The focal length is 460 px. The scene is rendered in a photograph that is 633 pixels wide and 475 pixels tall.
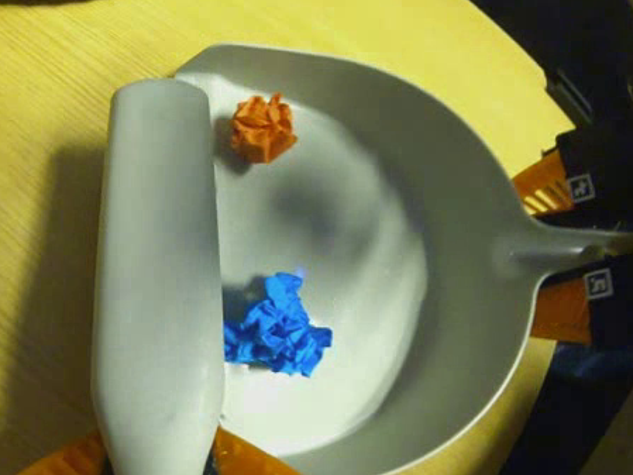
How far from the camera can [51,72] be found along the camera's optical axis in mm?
168

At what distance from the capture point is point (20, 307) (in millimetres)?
139

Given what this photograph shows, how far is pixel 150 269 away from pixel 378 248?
0.131 metres

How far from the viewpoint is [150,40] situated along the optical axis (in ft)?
0.652

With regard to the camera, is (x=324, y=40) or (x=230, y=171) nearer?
(x=230, y=171)

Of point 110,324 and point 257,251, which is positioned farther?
point 257,251

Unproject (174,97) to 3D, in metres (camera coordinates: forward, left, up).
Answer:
(0.135, 0.044, 0.052)

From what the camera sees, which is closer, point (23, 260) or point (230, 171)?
point (23, 260)

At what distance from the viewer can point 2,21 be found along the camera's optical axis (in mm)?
160

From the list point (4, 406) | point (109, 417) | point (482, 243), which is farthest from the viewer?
point (482, 243)

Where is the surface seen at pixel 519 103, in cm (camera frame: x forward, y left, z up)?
(37.2, -19.8, 13.1)

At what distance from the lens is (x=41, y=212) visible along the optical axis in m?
0.152

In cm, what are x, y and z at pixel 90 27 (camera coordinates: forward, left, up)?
(18.4, 10.5, 12.3)

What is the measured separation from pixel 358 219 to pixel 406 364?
8.3 cm

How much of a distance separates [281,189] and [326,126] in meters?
0.046

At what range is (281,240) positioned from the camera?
0.650ft

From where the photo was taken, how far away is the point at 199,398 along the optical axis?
0.348 ft

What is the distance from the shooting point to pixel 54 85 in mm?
168

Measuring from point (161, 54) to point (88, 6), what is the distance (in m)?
0.054

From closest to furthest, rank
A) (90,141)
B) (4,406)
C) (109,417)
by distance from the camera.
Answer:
(109,417) < (4,406) < (90,141)

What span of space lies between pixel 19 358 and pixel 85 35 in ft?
0.579

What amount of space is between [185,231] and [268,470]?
0.267ft

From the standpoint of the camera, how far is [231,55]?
183 mm
